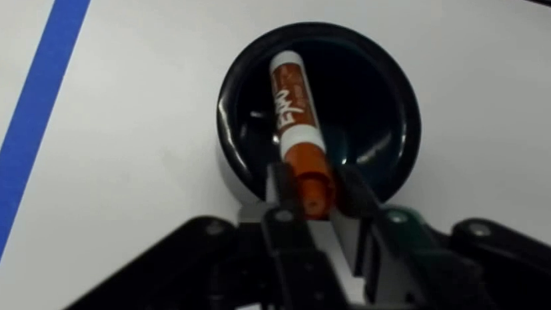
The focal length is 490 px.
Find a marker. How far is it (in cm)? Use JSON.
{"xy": [302, 142], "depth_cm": 18.0}
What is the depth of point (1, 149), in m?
0.320
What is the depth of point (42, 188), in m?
0.318
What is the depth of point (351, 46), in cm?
25.2
